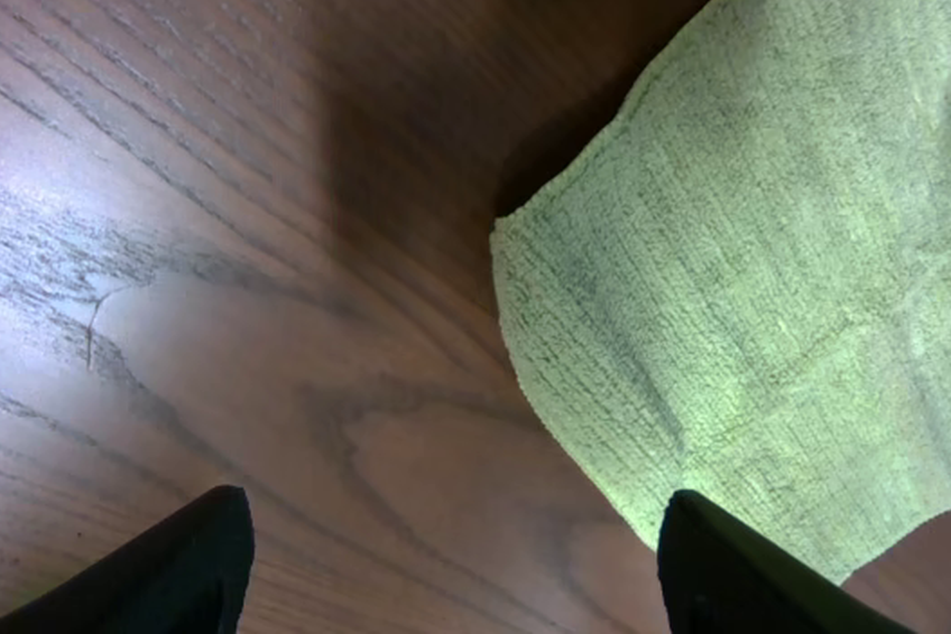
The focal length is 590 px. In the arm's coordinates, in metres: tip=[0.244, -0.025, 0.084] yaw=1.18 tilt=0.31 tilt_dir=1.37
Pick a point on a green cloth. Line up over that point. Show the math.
Green cloth: at (760, 264)
Going straight down, the gripper lands at: (354, 301)
Error right in the picture ≈ 0.151 m
Error up in the picture ≈ 0.001 m
Picture right, in the arm's axes = (cos(yaw), sin(yaw)) = (cos(1.18), sin(1.18)) = (0.381, 0.925)
Picture up, in the arm's axes = (-sin(yaw), cos(yaw)) = (-0.925, 0.381)
Move = error right × picture right + error up × picture up = 0.151 × (0.381, 0.925) + 0.001 × (-0.925, 0.381) = (0.057, 0.140) m
Target = tip + move = (0.244, -0.025) + (0.057, 0.140) = (0.301, 0.115) m
Distance to move = √(0.057² + 0.140²) = 0.151 m
Lined up before moving (within 0.02 m)? 0.151 ≥ 0.02, so no
